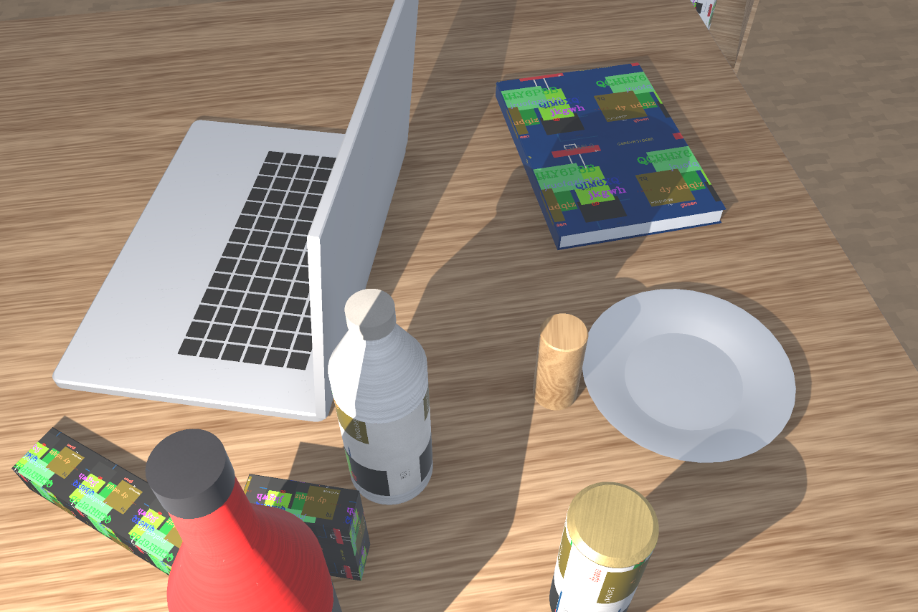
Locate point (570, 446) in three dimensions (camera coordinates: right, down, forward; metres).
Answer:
(0.089, 0.112, 0.663)

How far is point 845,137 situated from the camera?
2031 mm

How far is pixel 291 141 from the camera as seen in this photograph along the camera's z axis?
34.68 inches

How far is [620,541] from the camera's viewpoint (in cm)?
47.2

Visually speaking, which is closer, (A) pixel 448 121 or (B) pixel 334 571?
(B) pixel 334 571

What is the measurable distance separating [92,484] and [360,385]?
0.772 feet

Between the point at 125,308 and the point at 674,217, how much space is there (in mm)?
511

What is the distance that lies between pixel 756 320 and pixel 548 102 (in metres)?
0.342

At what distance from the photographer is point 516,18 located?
3.440 ft

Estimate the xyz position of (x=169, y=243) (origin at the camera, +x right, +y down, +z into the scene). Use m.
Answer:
(-0.273, -0.059, 0.788)

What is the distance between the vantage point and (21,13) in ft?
7.841

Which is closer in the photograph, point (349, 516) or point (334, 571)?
point (349, 516)

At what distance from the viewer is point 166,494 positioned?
30.9 centimetres

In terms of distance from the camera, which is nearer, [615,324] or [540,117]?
[615,324]

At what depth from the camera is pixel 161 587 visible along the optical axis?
1.943 feet

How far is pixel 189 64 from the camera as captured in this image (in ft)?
3.242

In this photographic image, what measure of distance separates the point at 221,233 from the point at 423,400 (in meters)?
0.342
